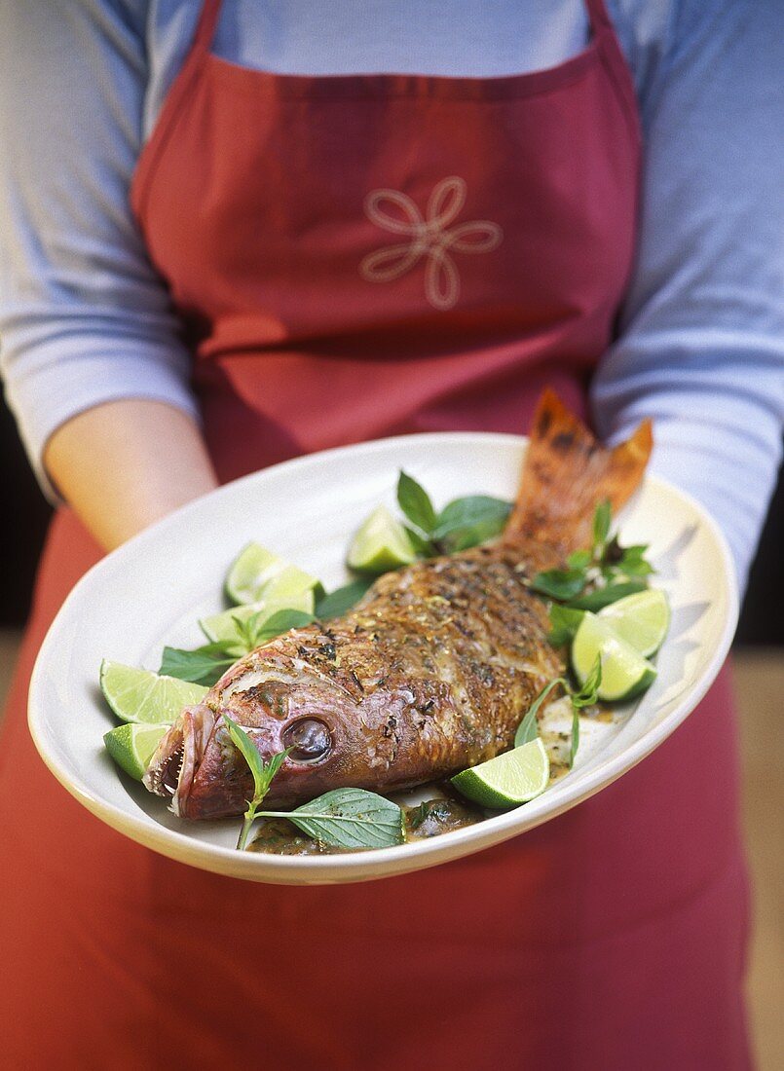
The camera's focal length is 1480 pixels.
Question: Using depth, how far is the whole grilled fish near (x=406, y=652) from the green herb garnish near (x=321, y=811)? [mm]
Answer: 108 millimeters.

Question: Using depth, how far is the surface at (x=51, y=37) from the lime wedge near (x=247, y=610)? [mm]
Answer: 372 millimeters.

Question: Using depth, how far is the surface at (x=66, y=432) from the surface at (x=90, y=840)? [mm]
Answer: 270 millimeters.

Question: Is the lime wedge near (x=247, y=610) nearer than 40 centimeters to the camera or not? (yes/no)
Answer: No.

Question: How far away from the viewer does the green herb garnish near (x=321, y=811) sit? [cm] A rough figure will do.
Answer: 64 centimeters.

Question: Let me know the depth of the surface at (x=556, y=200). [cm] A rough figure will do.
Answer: 88 centimeters.

